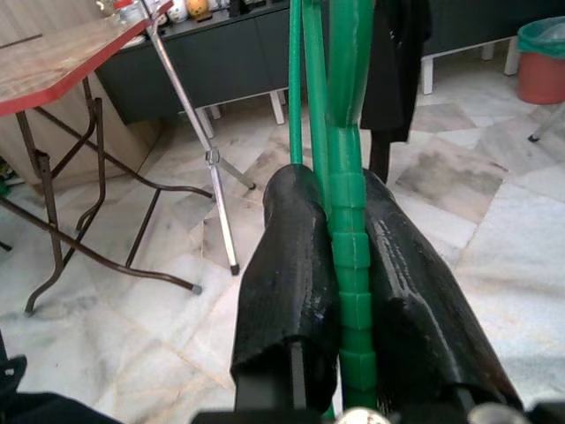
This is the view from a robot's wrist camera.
### In terms of depth, which comes first from the camera: pixel (487, 142) or pixel (180, 352)?
That would be pixel (180, 352).

### Depth estimate for pixel (41, 102), please. In centimeters, please.
The camera is 54.5 centimetres from pixel (41, 102).

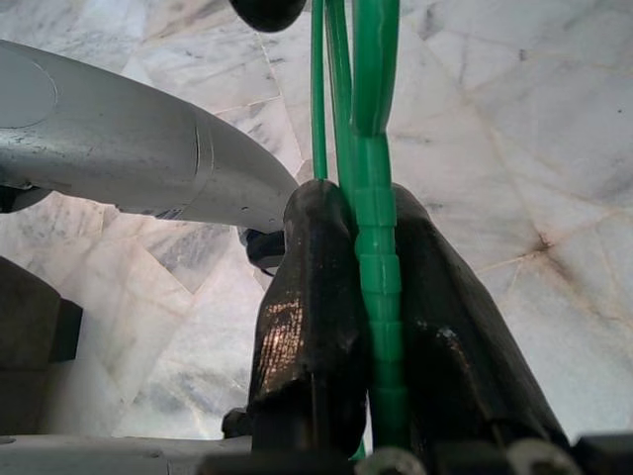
### In terms of depth, which comes first from the camera: pixel (394, 281) or pixel (13, 388)?
That would be pixel (394, 281).

### Depth estimate for pixel (452, 56), please. In centimeters, please.
The camera is 95.1 centimetres from pixel (452, 56).

